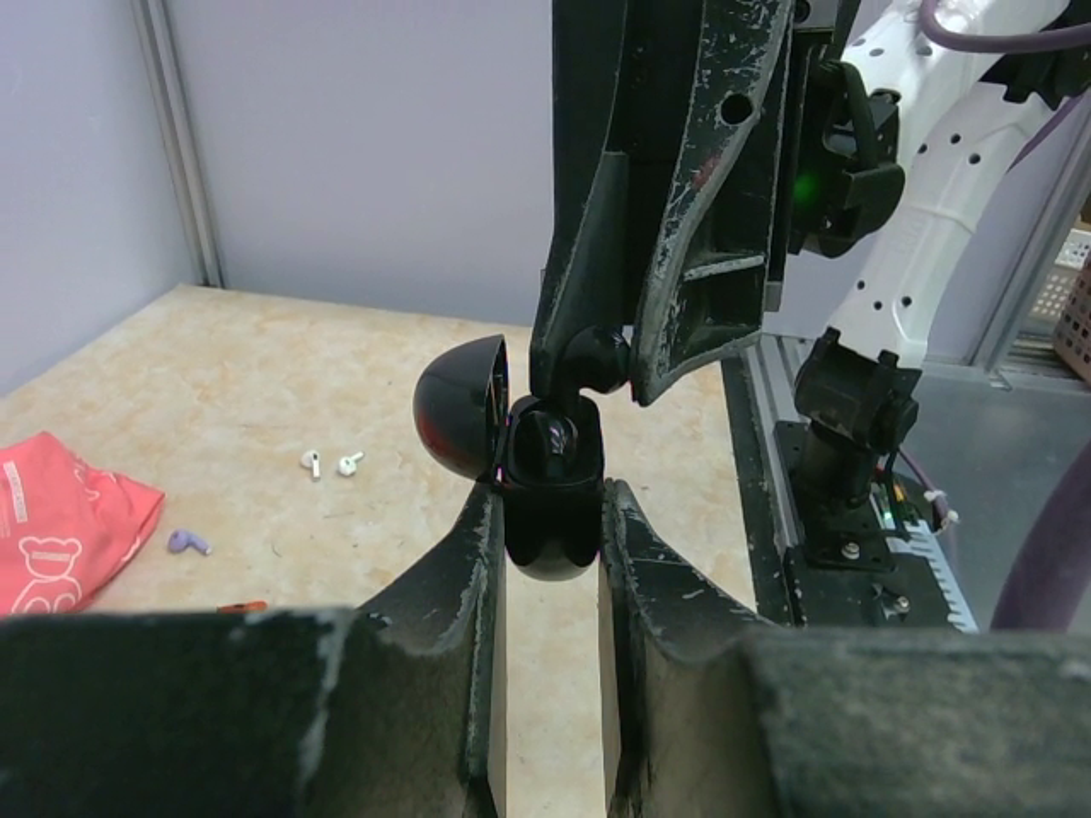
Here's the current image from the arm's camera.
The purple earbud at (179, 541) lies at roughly 48.9 centimeters from the camera.
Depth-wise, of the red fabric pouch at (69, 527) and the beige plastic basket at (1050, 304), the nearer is the red fabric pouch.
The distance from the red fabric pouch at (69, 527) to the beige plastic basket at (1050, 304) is 107.1 centimeters.
